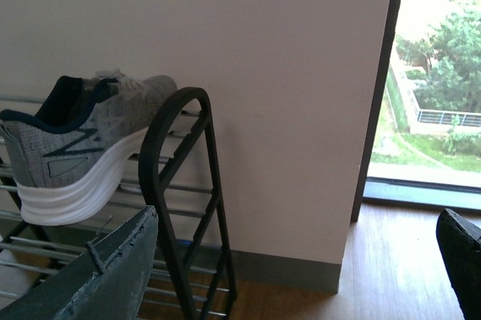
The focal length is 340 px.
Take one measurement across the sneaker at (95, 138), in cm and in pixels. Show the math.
Actual size ≈ 12.9 cm
Edges: (79, 79), (111, 196)
Size in pixels = sqrt((111 - 79)^2 + (196 - 79)^2) = 121 px
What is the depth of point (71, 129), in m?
0.305
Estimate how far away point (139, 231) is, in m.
0.086
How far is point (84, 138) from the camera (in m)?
0.319
